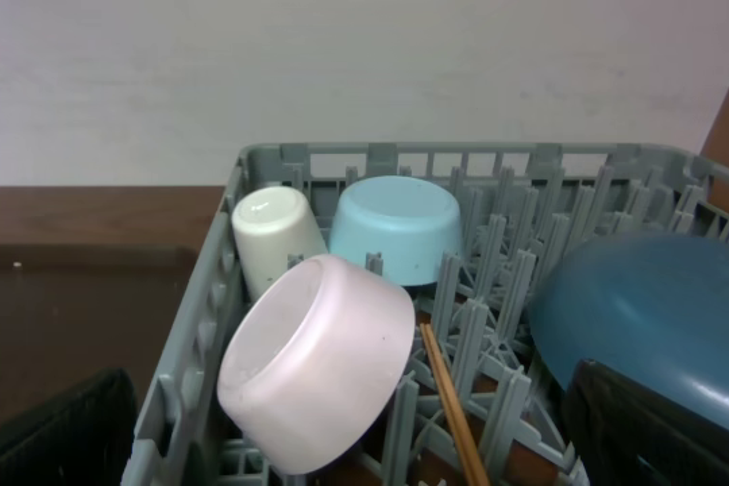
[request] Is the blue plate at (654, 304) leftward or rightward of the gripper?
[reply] right
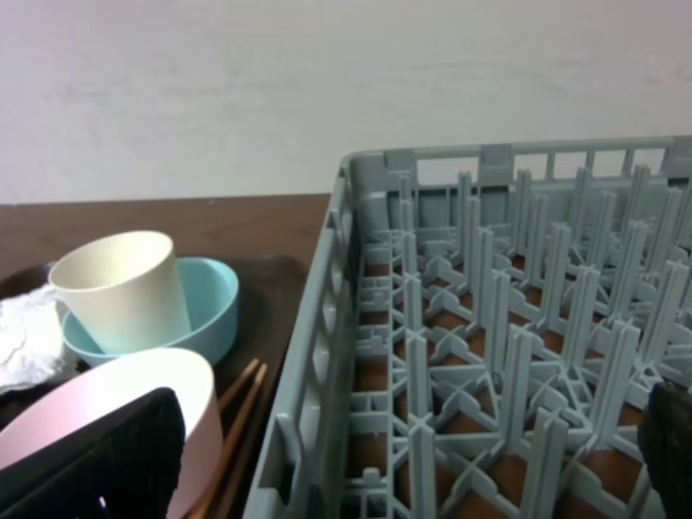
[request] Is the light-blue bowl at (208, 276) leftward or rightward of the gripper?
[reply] left
